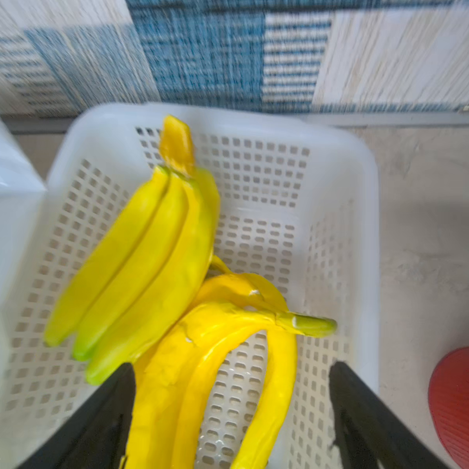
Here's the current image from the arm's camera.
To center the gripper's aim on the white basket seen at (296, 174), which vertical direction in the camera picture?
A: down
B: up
B
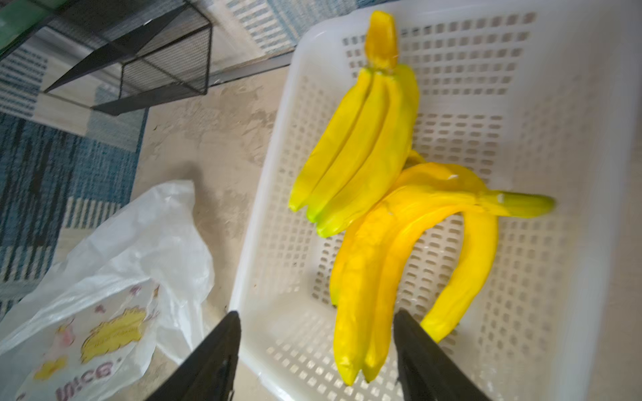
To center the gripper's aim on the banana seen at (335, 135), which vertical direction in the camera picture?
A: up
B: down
A
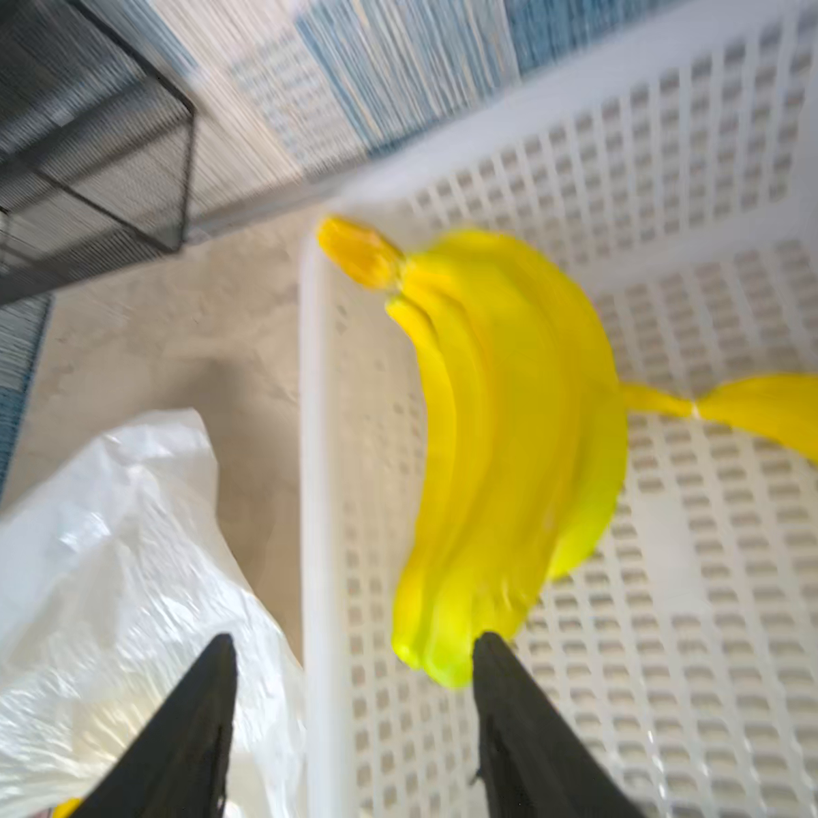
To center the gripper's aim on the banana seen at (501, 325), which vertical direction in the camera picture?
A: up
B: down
A
